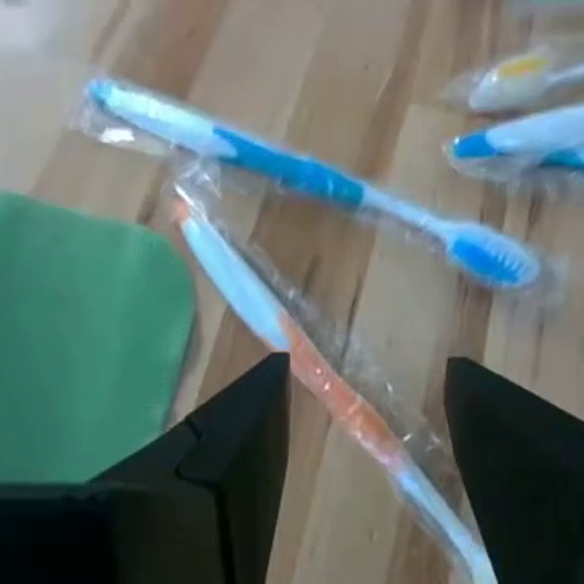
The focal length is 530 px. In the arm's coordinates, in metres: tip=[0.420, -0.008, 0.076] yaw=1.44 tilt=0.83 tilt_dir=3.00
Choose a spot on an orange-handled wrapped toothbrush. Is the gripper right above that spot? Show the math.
Orange-handled wrapped toothbrush: at (333, 382)
Spot straight below the gripper: (348, 462)
Gap right in the image ≈ -0.005 m
Gap up in the image ≈ 0.029 m
Image right, in the arm's axes = (cos(yaw), sin(yaw)) = (cos(1.44), sin(1.44)) = (0.130, 0.991)
Image up, in the arm's axes = (-sin(yaw), cos(yaw)) = (-0.991, 0.130)
Move = gap right × image right + gap up × image up = -0.005 × (0.130, 0.991) + 0.029 × (-0.991, 0.130) = (-0.029, -0.001) m
Goal = tip + move = (0.420, -0.008) + (-0.029, -0.001) = (0.391, -0.009) m
Length of the move = √((-0.029)² + (-0.001)²) = 0.029 m
Lined up (within 0.02 m)? 0.029 ≥ 0.02, so no
